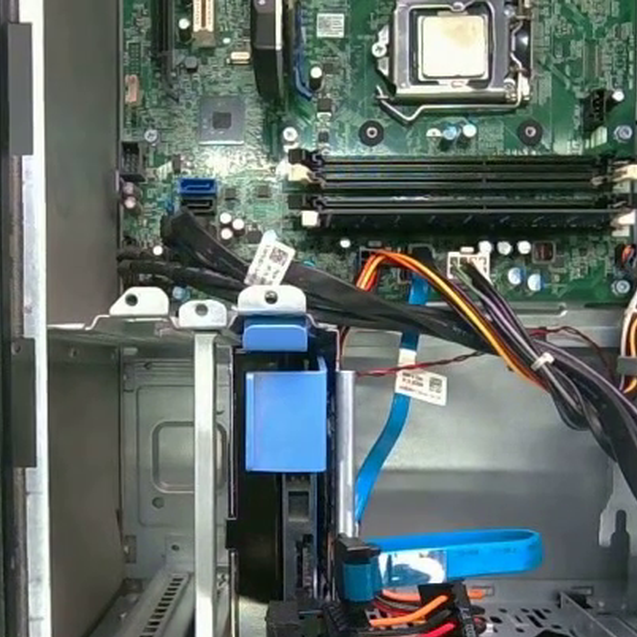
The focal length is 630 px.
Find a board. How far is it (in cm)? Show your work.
Pixel: (583, 38)
Endpoints: (127, 139), (633, 139)
Apparent size = 633 − 127 = 506 px
Real size ≈ 24.2 cm
Depth = focal length × real size ÷ apparent size = 630 × 24.2 ÷ 506 = 30.1 cm
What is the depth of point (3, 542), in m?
0.151
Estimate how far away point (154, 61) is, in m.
0.302
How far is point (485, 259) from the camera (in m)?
0.284
